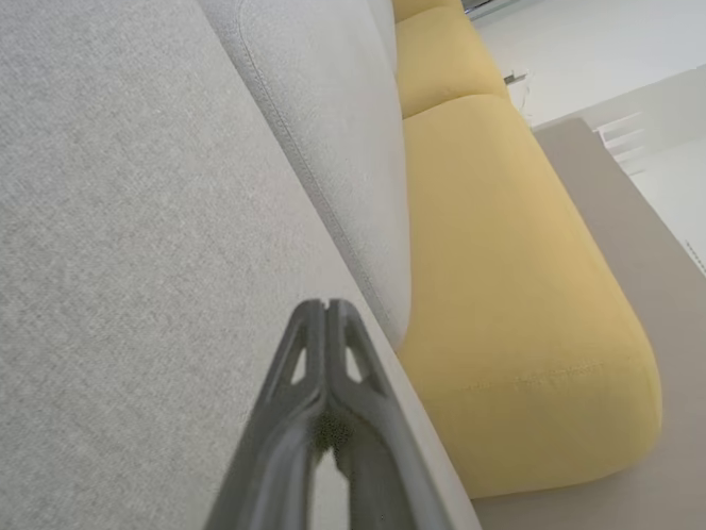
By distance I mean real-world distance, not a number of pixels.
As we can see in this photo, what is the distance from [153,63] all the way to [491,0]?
3.645 metres

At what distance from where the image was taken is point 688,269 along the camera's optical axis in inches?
46.55

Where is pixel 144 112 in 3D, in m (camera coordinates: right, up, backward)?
(-0.101, 0.074, -0.246)

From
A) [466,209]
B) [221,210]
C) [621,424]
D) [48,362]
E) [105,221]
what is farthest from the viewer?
[466,209]

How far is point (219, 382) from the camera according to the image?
236 mm

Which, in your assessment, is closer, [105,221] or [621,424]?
[105,221]

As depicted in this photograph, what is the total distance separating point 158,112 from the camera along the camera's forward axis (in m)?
0.259

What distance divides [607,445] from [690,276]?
55.9 centimetres

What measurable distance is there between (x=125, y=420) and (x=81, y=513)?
0.110 feet

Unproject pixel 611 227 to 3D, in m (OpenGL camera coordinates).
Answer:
(0.672, 0.098, -1.386)

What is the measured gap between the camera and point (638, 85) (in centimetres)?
184.7

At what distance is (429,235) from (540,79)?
1453mm

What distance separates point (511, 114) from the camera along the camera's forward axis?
1490 mm

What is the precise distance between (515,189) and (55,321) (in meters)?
1.062

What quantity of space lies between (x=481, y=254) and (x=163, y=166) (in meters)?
0.811

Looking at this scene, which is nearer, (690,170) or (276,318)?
(276,318)

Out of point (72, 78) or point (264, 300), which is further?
point (264, 300)

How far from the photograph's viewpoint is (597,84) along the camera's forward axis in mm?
1969

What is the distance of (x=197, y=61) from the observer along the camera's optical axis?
13.01 inches

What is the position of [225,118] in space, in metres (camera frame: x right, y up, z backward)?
(-0.083, 0.096, -0.336)

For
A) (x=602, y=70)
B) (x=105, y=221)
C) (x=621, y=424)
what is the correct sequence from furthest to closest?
(x=602, y=70)
(x=621, y=424)
(x=105, y=221)

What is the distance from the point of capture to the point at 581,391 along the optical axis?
0.757 m

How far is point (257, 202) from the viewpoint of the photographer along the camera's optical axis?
0.332 m
